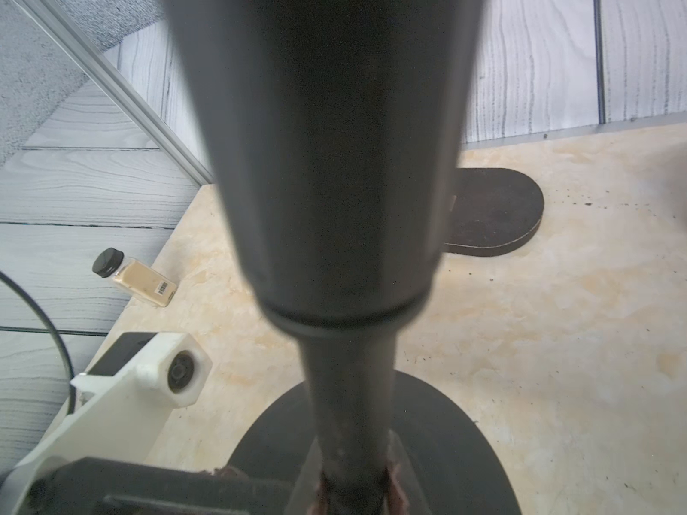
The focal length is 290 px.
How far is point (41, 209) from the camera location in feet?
1.550

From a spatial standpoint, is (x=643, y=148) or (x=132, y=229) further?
(x=132, y=229)

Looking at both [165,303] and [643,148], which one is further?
[165,303]

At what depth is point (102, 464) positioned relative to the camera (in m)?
0.102

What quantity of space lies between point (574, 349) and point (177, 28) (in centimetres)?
32.5

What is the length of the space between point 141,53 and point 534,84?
60.9cm

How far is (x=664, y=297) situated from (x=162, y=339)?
0.394m

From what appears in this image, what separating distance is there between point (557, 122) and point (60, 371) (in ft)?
2.708

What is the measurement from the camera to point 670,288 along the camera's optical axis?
0.789 ft

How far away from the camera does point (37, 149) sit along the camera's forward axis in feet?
1.556

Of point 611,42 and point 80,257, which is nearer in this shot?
point 611,42

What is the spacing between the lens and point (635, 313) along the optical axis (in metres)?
0.241

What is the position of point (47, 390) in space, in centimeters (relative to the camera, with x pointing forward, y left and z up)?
(45.7, 45.4, -19.1)

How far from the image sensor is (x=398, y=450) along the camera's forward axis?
7.9 cm

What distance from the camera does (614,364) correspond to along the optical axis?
227mm

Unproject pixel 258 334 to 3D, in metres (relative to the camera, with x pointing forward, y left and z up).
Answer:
(0.395, 0.115, -0.099)

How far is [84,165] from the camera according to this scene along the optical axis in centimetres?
52.3
